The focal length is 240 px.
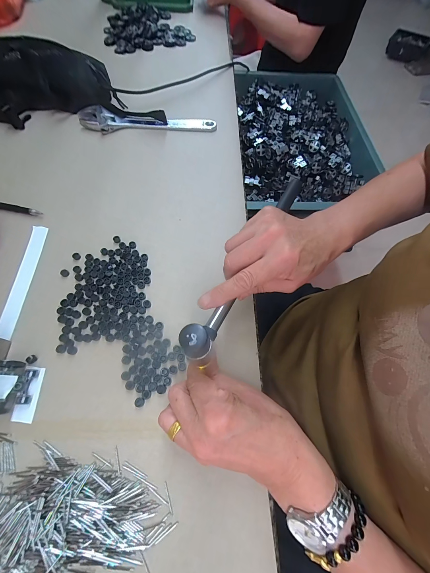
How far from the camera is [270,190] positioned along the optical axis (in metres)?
0.510

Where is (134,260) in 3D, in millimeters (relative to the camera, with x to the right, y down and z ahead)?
(-105, -34, 308)

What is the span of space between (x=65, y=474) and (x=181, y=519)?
110 mm

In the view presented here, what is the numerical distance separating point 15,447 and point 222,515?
0.657ft

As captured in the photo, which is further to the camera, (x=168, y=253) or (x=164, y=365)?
(x=168, y=253)

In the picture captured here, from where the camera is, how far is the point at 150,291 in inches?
11.57

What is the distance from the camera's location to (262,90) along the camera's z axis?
56.5 cm

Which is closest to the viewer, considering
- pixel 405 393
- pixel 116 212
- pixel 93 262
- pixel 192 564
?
pixel 405 393

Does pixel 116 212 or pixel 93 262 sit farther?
pixel 116 212

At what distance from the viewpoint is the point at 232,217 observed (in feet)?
1.147

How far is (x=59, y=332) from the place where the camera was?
0.865 ft

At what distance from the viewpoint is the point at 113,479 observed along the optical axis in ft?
0.692

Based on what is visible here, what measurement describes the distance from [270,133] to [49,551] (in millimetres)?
716

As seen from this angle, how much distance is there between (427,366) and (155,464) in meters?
0.236

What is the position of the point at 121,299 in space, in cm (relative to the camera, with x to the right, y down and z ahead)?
(-11.3, 1.5, 28.4)

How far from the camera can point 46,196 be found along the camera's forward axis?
366mm

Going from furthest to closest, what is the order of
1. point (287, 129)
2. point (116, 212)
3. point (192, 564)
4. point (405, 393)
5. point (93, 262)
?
point (287, 129) > point (116, 212) > point (93, 262) > point (192, 564) > point (405, 393)

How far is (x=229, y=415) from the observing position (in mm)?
176

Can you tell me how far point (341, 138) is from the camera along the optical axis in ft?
1.961

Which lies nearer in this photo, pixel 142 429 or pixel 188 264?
pixel 142 429

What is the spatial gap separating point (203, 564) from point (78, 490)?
0.120m

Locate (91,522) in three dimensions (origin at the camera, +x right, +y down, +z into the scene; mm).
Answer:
(-103, 197, 196)

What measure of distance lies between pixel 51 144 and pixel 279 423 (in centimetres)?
54.4
